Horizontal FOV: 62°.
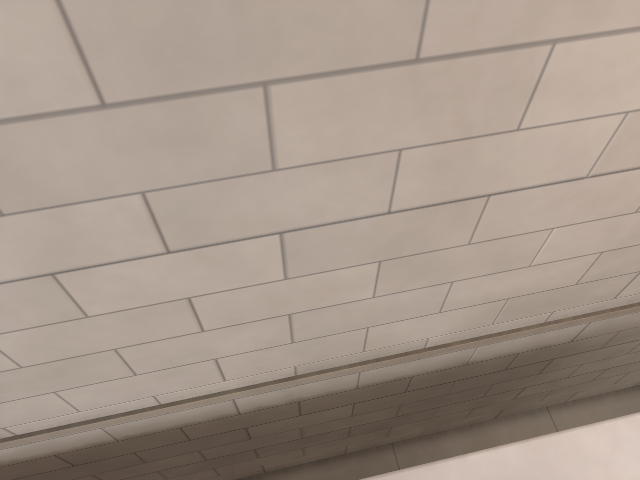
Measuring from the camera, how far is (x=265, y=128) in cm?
48.5

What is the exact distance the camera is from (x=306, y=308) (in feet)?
2.643

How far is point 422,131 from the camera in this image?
0.535m

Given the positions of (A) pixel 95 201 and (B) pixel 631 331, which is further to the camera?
(B) pixel 631 331

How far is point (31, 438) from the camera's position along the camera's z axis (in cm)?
97.8

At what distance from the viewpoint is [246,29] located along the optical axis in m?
0.399

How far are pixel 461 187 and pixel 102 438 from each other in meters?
0.897

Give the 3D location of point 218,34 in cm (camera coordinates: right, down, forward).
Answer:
(-7.5, -15.3, 39.7)

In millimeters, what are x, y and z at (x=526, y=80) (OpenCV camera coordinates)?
(196, -152, 508)

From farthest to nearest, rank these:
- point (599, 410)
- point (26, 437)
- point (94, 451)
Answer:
point (599, 410), point (94, 451), point (26, 437)

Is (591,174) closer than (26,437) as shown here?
Yes

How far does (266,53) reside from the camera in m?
0.420

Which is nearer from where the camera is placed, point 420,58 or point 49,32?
point 49,32

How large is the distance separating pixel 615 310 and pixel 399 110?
858 millimetres

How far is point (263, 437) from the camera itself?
53.42 inches

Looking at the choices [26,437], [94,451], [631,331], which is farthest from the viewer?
[631,331]

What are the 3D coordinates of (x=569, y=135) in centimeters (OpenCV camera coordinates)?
(27.7, -11.6, 59.4)

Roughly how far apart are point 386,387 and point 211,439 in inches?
17.08

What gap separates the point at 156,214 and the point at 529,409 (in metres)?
1.641

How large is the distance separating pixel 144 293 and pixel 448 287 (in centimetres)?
46.4

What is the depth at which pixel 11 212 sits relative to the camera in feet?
1.650

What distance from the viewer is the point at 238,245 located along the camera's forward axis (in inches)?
24.78

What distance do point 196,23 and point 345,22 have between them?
0.370ft
